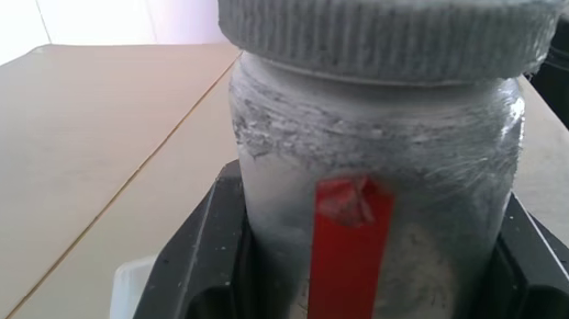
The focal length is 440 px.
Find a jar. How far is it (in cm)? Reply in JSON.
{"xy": [374, 205], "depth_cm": 5.5}
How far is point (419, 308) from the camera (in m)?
0.064
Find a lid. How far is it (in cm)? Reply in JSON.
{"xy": [387, 11], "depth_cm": 5.0}
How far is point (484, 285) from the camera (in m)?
0.069
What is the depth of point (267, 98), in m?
0.058
